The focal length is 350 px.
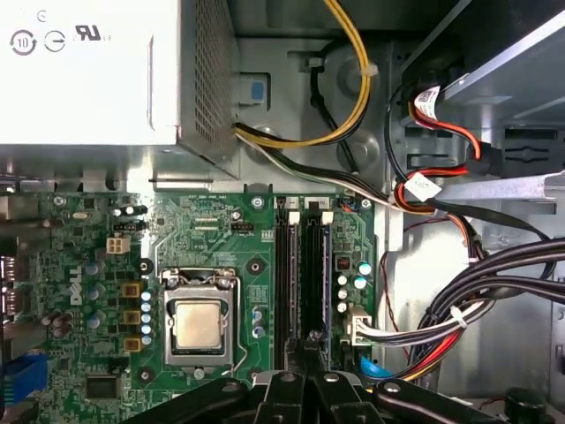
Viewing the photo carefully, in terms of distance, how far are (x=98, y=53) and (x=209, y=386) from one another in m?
0.095

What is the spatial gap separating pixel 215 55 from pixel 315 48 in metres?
0.118

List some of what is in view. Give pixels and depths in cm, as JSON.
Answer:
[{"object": "processor socket", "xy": [199, 322], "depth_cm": 23.2}, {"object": "power supply box", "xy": [98, 71], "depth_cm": 9.1}, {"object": "green motherboard", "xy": [222, 230], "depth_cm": 23.6}]

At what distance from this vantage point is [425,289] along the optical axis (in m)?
0.254

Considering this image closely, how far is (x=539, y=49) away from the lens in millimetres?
119

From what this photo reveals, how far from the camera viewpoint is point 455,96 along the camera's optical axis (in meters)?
0.171

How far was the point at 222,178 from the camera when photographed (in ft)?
0.757

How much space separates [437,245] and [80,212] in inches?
9.84

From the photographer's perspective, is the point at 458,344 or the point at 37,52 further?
the point at 458,344

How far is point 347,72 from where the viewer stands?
0.803ft

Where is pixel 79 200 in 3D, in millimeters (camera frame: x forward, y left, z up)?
(234, 136, 11)

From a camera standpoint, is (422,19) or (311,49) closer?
(422,19)

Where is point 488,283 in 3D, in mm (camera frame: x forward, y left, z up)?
(177, -106, -34)

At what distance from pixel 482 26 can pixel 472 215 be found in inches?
3.33

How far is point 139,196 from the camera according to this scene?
23.5 cm

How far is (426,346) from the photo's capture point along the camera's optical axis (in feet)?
0.630

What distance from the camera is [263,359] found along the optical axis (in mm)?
238

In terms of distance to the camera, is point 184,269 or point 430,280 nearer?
point 184,269
